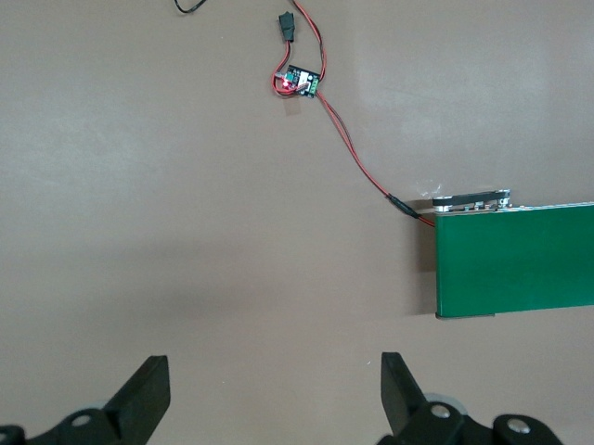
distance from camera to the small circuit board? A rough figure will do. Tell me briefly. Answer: Looking through the camera, the small circuit board is about 53 cm away.
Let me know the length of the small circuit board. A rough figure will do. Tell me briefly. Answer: Judging from the image, the small circuit board is about 5 cm long.
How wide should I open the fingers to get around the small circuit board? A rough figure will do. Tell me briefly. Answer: A grasp on the small circuit board requires a jaw opening of about 3 cm.
